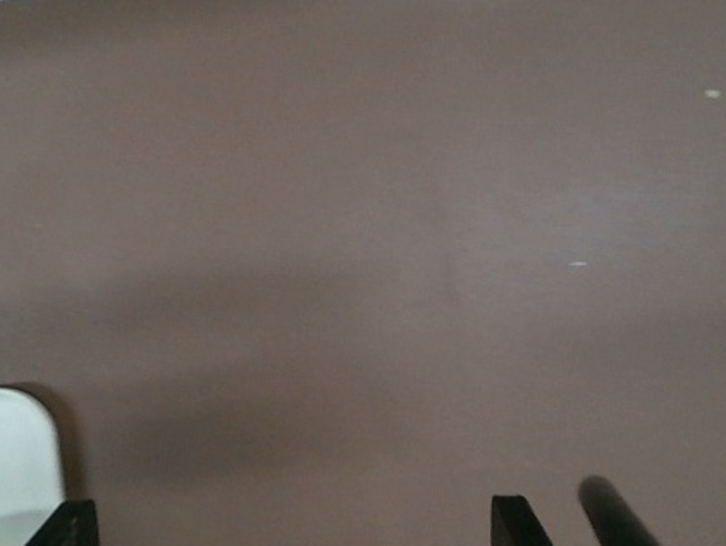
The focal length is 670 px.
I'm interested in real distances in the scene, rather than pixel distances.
how far between the spot at pixel (284, 314) and the spot at pixel (652, 124)

0.240 m.

Is the spot at pixel (131, 269) less than 0.9 m out from the lens? True or false?

True.

What is the distance between the spot at pixel (284, 431) and the spot at pixel (131, 269), measured point to point?

0.130 m.

Camera distance of the spot at pixel (652, 124)?

0.390 m.

